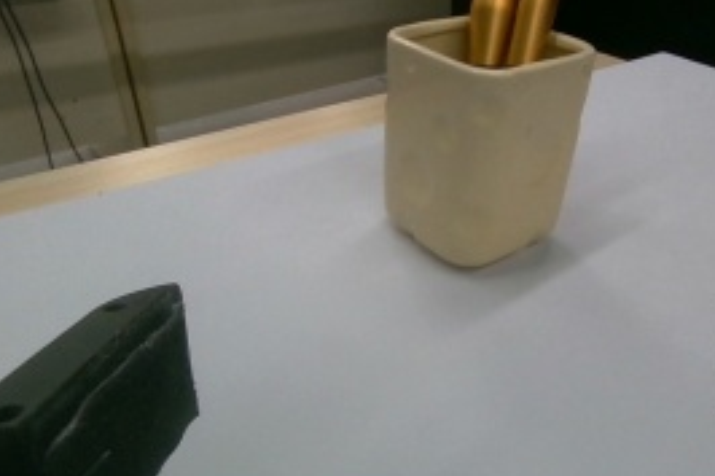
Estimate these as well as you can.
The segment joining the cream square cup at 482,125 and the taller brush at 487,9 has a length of 79 millimeters.
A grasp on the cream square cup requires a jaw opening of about 96 millimeters.
